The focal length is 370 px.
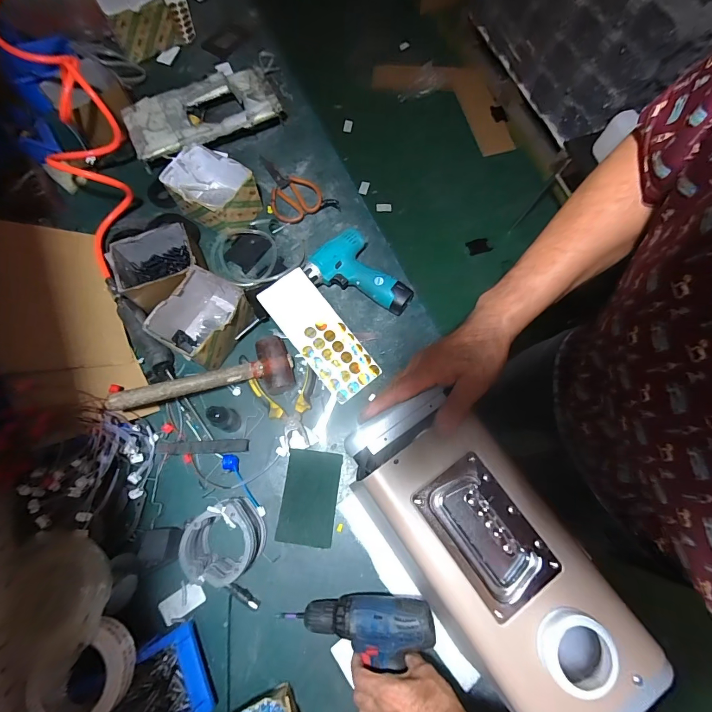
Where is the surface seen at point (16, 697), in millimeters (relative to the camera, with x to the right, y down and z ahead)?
(-421, 423, 458)

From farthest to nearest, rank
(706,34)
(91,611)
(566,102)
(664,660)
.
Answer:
(566,102), (706,34), (91,611), (664,660)

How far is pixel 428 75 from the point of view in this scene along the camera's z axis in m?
1.820

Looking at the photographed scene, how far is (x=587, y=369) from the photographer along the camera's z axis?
1.147ft

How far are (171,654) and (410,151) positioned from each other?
6.357 feet

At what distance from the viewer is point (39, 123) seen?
0.801 meters

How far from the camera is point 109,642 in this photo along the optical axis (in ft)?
1.519

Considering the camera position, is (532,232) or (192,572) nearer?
(192,572)

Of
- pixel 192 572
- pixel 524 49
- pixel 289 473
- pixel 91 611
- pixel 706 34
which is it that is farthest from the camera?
pixel 524 49

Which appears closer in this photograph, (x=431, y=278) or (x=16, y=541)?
(x=16, y=541)

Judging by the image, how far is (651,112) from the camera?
31.0 cm

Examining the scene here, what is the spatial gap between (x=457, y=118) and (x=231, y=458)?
75.79 inches

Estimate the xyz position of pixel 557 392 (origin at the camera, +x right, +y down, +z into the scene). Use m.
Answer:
(0.309, 0.056, 0.567)

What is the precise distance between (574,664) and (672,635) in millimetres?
1200

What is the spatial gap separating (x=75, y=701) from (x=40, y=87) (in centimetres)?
104.8

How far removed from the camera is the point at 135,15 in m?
0.804

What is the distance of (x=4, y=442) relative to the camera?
19.57 inches

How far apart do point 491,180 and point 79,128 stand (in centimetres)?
157.8

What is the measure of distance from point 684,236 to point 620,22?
1639 mm

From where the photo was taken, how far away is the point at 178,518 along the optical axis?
1.962ft

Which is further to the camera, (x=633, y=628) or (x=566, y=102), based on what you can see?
(x=566, y=102)

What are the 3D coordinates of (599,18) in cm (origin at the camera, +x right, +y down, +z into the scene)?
(86.0, -119.1, 130.5)

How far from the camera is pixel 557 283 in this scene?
1.179 feet
